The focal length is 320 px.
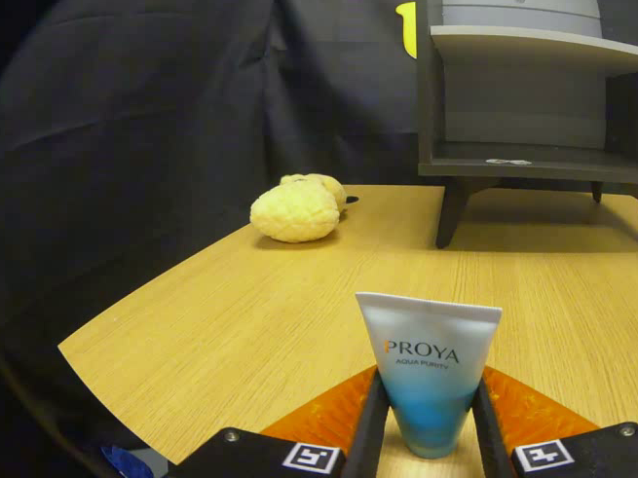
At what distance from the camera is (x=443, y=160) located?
1.163 ft

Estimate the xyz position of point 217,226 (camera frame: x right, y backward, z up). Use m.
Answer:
(-0.311, -0.934, 0.040)

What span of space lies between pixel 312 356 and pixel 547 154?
1.422 ft

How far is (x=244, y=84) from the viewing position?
906 millimetres

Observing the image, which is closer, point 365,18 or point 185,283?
point 185,283

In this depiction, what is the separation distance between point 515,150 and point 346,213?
318mm

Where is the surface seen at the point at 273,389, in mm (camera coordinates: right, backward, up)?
(-47, -230, -135)

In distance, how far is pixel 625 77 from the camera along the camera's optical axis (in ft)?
0.87

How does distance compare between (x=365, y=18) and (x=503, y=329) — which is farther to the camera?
(x=365, y=18)

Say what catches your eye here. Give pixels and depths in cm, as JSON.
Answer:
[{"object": "wooden table", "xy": [630, 328], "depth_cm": 16.8}, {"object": "dark cabinet", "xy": [542, 47], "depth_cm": 26.0}, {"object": "white-and-blue cosmetic tube", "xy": [429, 368], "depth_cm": 10.5}]

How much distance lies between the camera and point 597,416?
0.12m

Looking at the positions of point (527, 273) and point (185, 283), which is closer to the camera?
point (527, 273)

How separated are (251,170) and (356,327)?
0.81m

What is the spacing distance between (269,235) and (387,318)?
40.5cm

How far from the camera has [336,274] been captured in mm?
381

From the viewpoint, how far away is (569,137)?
0.43m

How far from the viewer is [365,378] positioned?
0.14 meters

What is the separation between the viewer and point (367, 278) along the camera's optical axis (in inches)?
14.03
